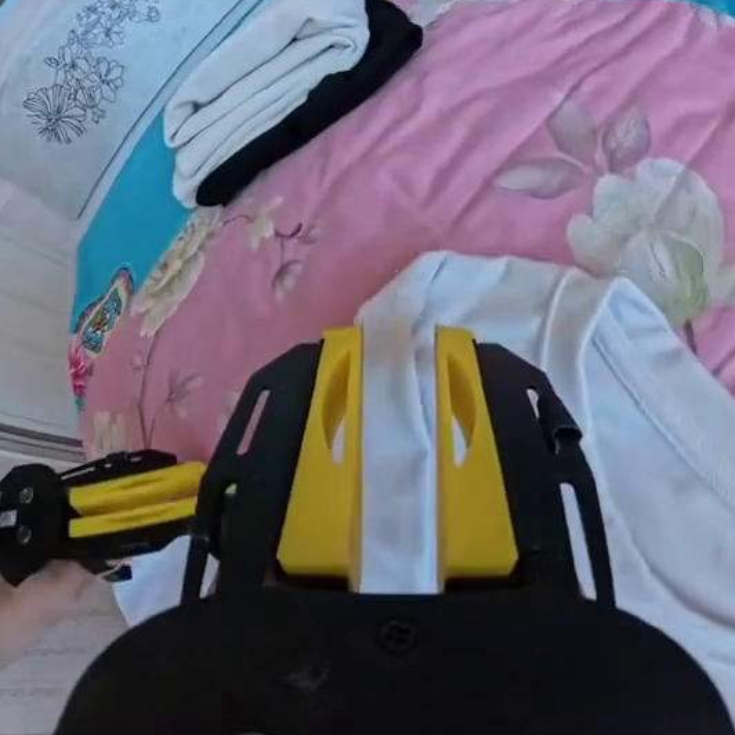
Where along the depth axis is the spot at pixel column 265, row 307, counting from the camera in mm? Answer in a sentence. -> The photo places the spot at pixel column 265, row 307 at a depth of 276 millimeters.
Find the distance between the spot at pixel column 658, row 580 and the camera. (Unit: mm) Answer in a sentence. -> The photo places the spot at pixel column 658, row 580 at a depth of 113 millimeters.
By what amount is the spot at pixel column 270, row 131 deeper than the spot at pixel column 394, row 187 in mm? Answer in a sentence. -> From the camera, the spot at pixel column 270, row 131 is more distant than the spot at pixel column 394, row 187 by 74 millimeters.
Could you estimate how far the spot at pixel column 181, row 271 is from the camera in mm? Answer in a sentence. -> From the viewpoint of this photo, the spot at pixel column 181, row 271 is 383 millimeters away.
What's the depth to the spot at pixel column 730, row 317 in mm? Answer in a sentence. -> The z-distance from the camera to the spot at pixel column 730, row 317 is 112 millimeters.
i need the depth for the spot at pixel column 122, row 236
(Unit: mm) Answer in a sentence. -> The distance from the camera to the spot at pixel column 122, row 236 is 559 millimeters.
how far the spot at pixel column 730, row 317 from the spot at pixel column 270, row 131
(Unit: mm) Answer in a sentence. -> Measured in 3D, the distance from the spot at pixel column 730, row 317 to the spot at pixel column 270, row 131 is 358 millimeters.
